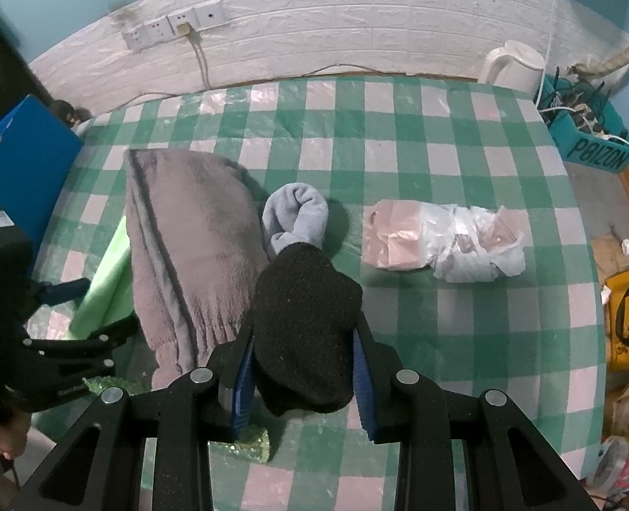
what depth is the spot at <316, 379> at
4.1 inches.

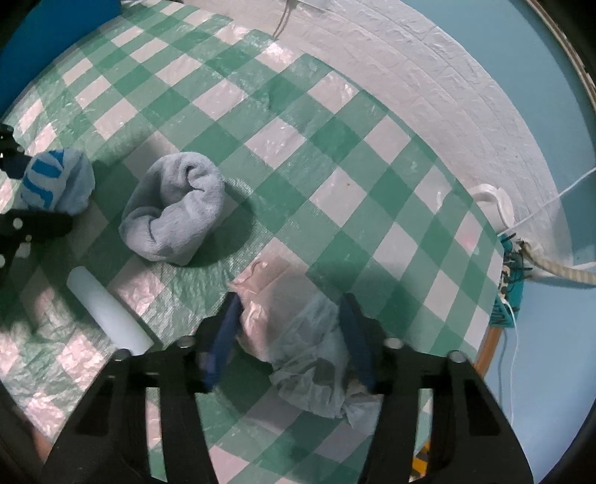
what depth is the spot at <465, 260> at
6.5 inches.

